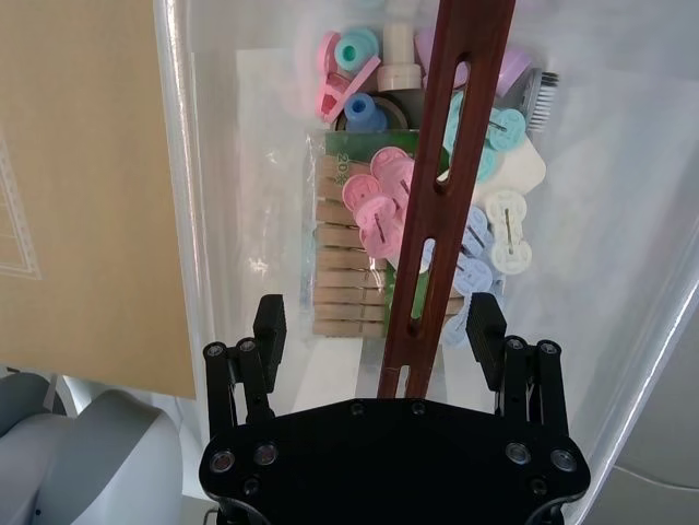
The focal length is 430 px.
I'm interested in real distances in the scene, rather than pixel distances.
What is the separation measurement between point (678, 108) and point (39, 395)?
0.762 metres

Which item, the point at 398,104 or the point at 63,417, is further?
the point at 63,417

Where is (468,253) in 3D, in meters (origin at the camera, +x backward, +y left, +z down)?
(-0.307, -0.086, -0.007)

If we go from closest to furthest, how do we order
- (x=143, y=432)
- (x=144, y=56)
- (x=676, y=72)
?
(x=676, y=72), (x=144, y=56), (x=143, y=432)

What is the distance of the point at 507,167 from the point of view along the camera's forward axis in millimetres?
290

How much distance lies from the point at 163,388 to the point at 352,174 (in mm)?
351

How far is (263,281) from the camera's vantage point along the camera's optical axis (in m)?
0.381

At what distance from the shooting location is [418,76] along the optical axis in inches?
10.97

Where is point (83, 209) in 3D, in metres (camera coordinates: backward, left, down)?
(-0.400, 0.248, -0.050)

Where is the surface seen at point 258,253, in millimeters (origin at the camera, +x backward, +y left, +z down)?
(-369, 76, -8)

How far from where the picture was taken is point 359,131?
29.2 cm

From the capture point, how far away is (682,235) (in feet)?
0.971

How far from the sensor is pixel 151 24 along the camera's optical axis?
318 millimetres

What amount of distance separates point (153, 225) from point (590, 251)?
36.8cm

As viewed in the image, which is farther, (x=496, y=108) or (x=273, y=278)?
(x=273, y=278)

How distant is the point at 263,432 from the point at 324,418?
0.66 inches

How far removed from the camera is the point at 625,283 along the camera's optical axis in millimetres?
316

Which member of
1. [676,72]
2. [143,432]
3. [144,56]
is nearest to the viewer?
[676,72]

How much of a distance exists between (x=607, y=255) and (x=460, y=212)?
22.4cm

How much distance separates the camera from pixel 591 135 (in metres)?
0.283

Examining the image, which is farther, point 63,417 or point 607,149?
point 63,417

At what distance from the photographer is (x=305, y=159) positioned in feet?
1.054

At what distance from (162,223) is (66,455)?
0.307m
